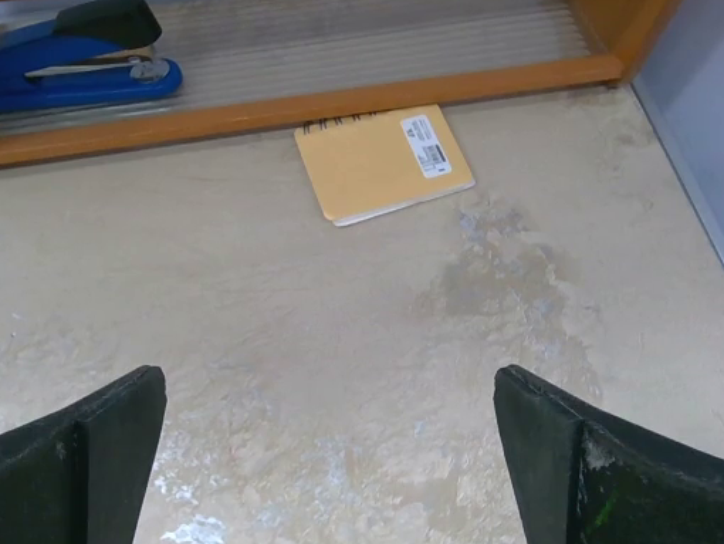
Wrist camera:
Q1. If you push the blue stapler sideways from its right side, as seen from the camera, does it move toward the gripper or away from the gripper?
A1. away from the gripper

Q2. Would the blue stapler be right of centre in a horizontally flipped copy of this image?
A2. yes

